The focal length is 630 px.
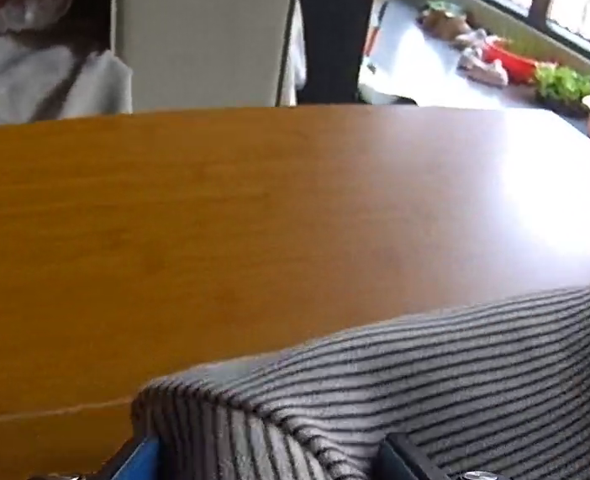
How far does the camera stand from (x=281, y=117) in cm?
47.1

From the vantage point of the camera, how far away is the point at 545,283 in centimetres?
33.9

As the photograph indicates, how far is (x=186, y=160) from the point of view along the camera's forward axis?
1.297 feet

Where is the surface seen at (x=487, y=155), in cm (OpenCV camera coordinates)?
(14.9, -6.7, 47.3)

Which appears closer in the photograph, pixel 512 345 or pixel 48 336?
pixel 512 345

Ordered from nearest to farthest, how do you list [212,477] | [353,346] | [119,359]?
[212,477]
[353,346]
[119,359]

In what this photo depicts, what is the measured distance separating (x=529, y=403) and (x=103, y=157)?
0.303 m

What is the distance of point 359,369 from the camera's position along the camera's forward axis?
0.554 feet

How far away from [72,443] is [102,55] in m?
0.644

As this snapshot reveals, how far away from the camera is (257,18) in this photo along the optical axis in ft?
2.595

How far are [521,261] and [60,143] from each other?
30.0 centimetres

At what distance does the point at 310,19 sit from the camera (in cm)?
135.4

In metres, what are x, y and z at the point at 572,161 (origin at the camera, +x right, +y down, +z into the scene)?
(0.236, -0.070, 0.498)

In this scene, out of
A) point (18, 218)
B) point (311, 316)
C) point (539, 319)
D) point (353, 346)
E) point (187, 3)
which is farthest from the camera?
point (187, 3)

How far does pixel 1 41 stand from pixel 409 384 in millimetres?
792

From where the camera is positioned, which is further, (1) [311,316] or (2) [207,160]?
(2) [207,160]

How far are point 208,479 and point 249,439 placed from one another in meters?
0.014

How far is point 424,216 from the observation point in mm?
377

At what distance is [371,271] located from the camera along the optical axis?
1.058 feet

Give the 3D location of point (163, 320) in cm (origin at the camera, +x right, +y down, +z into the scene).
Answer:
(-5.8, 3.5, 27.1)

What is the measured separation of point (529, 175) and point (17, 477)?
0.405 m

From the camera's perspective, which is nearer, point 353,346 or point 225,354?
point 353,346

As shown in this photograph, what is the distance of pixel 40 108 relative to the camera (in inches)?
29.31
